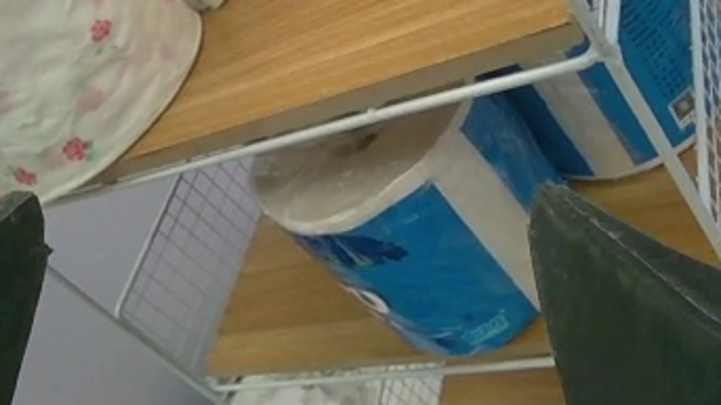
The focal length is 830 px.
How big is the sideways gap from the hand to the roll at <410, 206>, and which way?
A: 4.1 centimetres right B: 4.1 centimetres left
A
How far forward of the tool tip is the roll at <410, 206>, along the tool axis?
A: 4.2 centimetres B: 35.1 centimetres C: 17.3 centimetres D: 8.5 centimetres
D
